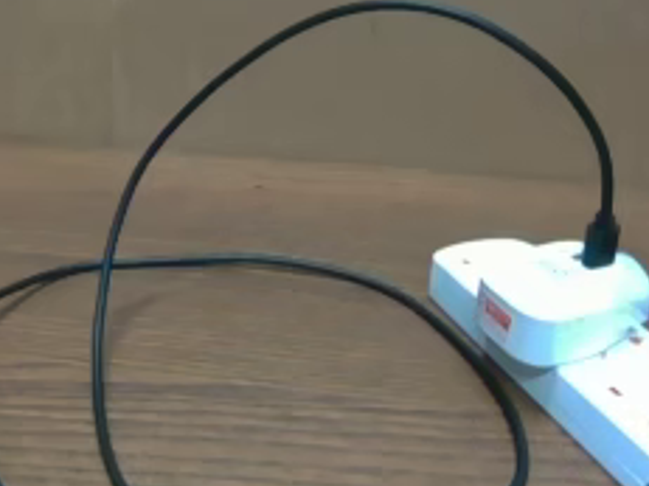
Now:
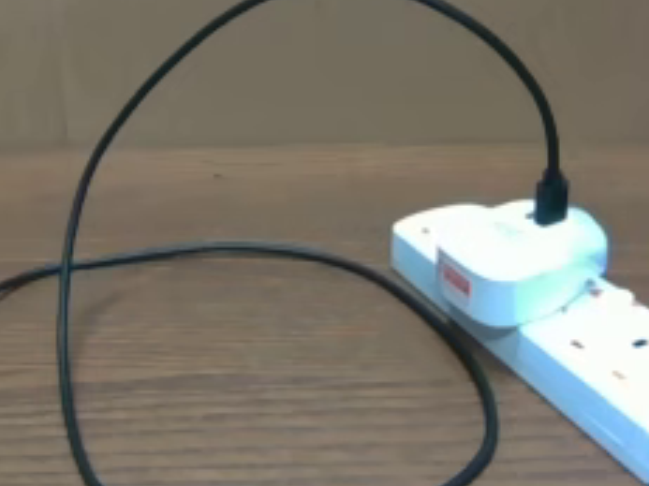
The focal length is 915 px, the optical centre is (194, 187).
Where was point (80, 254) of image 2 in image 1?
[120, 254]
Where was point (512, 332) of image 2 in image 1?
[549, 373]
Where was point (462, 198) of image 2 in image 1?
[505, 232]
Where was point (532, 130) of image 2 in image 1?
[583, 171]
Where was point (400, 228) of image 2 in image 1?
[440, 257]
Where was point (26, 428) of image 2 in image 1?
[56, 422]
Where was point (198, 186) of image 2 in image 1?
[238, 196]
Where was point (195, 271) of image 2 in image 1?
[231, 280]
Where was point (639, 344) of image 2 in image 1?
out of view
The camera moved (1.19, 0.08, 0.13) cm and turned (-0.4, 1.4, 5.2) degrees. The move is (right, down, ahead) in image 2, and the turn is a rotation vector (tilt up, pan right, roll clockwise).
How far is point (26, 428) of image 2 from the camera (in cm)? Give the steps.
Match in image 1: (56, 422)
Lens distortion: small
Without the rotation = (56, 422) rotated by (0.4, -1.4, -5.2) degrees = (55, 429)
Parallax in x = 55 - 26 = 29 px
Pixels from centre = 55 - 194 = -139 px
Depth = (focal length * move right - pixels from centre * move ahead) / parallax = (915 * 1.19 - (-139) * 0.13) / 29 = (1088.85 - (-18.07)) / 29 = 1106.92 / 29 = 38.2 cm
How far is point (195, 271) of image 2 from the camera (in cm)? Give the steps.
Match in image 1: (231, 280)
Lens distortion: small
Without the rotation = (231, 280) rotated by (0.4, -1.4, -5.2) degrees = (217, 271)
Parallax in x = 217 - 195 = 22 px
Pixels from centre = 217 - 194 = 23 px
Depth = (focal length * move right - pixels from centre * move ahead) / parallax = (915 * 1.19 - 23 * 0.13) / 22 = (1088.85 - 2.99) / 22 = 1085.86 / 22 = 49.4 cm
